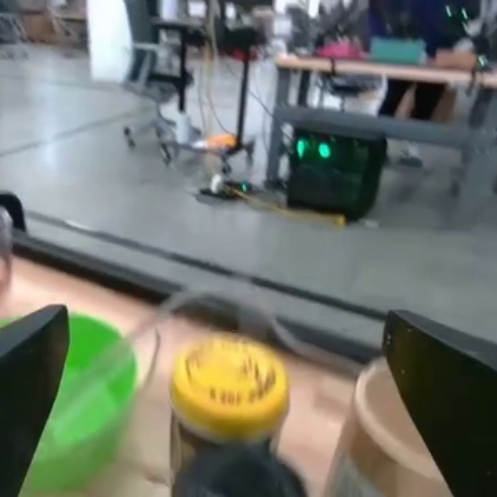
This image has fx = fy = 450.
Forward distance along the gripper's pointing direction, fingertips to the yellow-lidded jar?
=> 0.05 m
